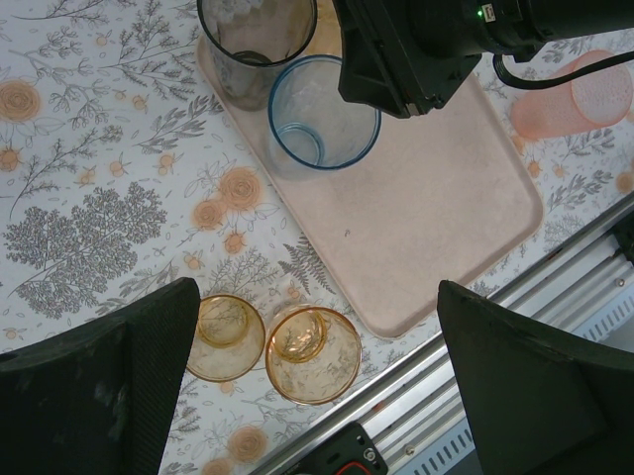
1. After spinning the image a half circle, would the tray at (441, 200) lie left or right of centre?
Left.
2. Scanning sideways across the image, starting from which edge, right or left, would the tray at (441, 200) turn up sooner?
Right.
